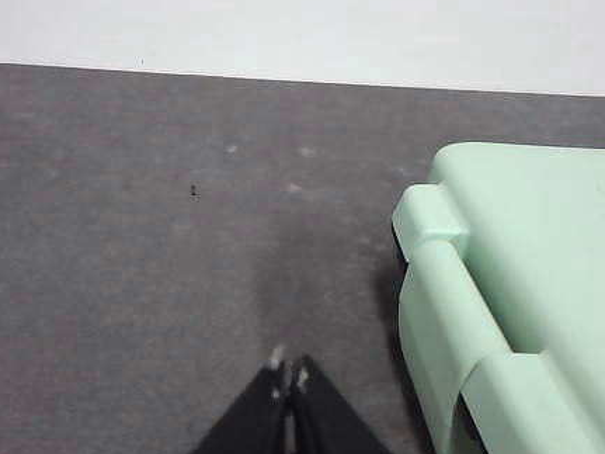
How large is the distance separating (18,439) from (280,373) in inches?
7.72

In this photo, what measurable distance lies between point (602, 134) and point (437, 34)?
0.20m

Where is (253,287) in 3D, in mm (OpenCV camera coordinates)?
(-28, 35, 367)

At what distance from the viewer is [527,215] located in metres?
0.28

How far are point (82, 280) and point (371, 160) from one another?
27.0cm

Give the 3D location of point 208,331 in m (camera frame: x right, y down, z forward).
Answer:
(-0.049, 0.054, 0.330)

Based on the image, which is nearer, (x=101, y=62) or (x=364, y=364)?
(x=364, y=364)

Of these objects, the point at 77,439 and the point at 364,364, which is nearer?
the point at 77,439

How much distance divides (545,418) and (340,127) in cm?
43.4

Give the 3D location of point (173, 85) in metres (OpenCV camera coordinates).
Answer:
(-0.134, -0.148, 0.660)

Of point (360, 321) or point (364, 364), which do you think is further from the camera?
point (360, 321)

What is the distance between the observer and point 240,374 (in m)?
0.30

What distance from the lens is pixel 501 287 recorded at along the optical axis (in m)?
0.25

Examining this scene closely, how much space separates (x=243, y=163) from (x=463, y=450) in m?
0.32

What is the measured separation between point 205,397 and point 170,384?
1.8 centimetres

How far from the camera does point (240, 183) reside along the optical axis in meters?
0.48

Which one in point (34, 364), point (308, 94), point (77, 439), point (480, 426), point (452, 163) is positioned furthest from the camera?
point (308, 94)

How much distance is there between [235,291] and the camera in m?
0.36

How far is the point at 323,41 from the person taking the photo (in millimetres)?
691

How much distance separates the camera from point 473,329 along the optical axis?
235 millimetres

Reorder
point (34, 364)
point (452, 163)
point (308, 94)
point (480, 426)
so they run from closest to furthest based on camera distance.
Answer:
point (480, 426), point (34, 364), point (452, 163), point (308, 94)

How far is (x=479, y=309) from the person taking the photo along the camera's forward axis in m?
0.24

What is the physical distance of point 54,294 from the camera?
1.127ft
